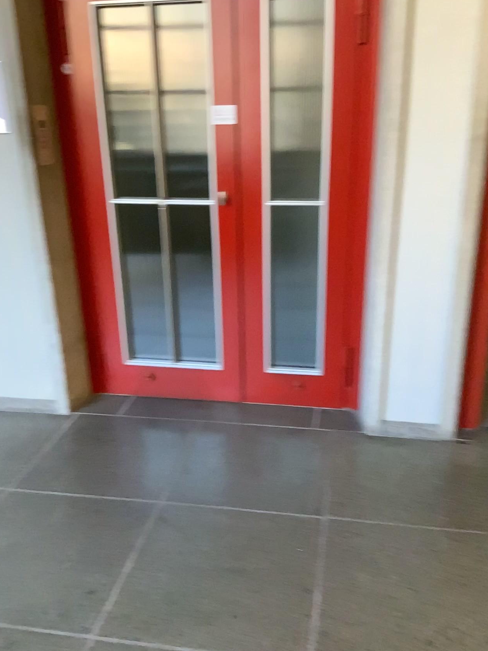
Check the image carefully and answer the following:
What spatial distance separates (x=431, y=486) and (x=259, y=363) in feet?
3.63

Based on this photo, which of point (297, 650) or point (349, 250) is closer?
point (297, 650)

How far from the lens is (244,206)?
3.00m

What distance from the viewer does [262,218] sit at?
3010 millimetres

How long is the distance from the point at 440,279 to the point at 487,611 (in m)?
1.37

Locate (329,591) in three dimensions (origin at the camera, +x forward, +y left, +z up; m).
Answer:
(2.04, -0.28, -0.88)

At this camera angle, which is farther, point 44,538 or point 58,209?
point 58,209

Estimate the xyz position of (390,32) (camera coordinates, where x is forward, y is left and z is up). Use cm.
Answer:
(243, -57, 114)

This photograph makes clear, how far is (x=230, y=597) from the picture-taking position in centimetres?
203

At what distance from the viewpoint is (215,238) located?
3.07 metres

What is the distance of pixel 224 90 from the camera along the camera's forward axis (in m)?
2.83

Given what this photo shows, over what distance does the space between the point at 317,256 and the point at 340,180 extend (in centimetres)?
37

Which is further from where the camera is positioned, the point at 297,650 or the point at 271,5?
the point at 271,5

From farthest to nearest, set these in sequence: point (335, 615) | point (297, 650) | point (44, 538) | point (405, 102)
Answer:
point (405, 102) → point (44, 538) → point (335, 615) → point (297, 650)

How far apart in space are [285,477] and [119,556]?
0.79 m

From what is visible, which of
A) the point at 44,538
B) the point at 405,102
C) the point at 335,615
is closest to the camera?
the point at 335,615

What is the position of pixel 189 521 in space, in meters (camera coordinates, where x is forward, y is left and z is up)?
(2.40, 0.21, -0.76)

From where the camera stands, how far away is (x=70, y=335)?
3.29 metres

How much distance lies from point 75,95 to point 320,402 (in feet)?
6.33

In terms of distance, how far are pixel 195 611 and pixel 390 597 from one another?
64 centimetres

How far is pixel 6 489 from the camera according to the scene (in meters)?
2.62

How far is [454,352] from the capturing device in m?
2.87

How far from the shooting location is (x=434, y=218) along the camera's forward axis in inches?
105
